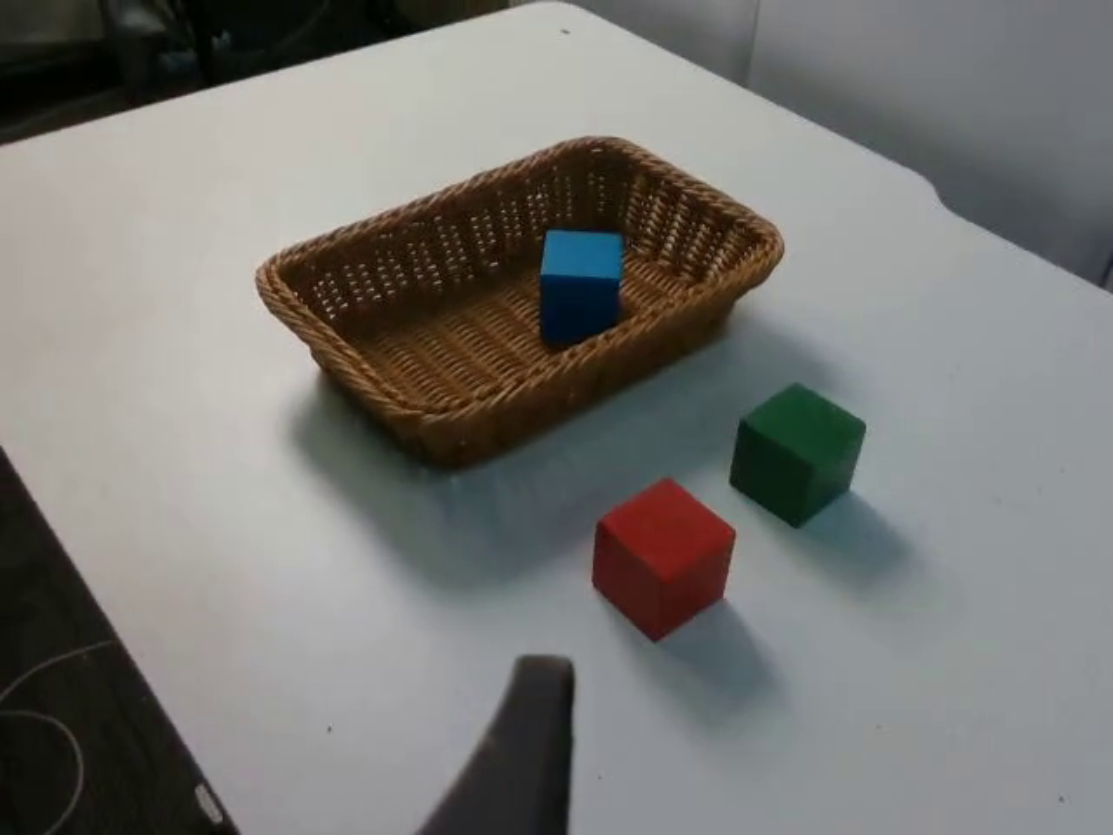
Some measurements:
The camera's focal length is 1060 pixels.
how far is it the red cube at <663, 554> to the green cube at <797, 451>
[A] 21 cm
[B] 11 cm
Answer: [B]
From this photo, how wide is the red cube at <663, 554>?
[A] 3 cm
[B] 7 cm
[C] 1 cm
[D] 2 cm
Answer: [B]
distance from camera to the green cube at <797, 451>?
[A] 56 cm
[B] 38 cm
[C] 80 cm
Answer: [A]
